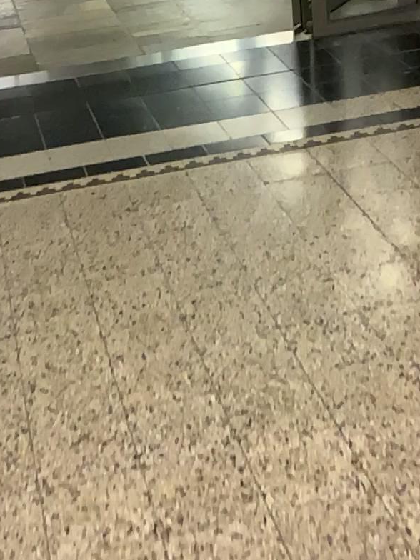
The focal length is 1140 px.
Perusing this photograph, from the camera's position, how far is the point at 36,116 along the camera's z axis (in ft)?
13.7

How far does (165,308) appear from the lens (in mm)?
2832

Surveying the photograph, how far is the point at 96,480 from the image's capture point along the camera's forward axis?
2241 mm

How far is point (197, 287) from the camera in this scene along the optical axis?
2.91m

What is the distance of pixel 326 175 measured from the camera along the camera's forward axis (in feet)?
11.4

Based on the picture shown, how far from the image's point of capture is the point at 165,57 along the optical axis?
464cm

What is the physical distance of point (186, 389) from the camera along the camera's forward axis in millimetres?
2498

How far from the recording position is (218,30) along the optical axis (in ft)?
16.0

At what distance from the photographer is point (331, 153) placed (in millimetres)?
3599
